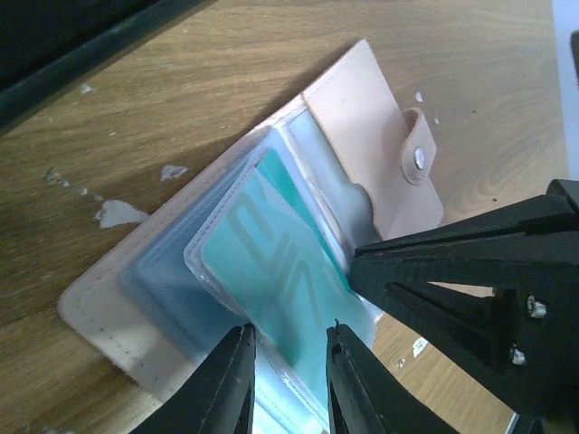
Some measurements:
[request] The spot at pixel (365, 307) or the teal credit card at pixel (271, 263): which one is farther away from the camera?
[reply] the spot at pixel (365, 307)
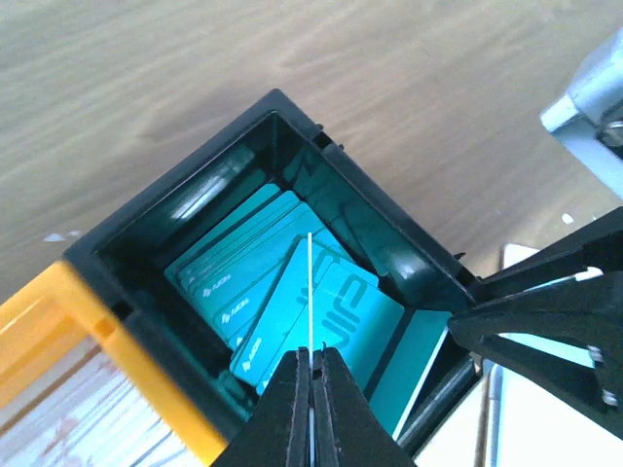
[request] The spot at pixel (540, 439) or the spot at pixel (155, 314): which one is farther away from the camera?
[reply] the spot at pixel (540, 439)
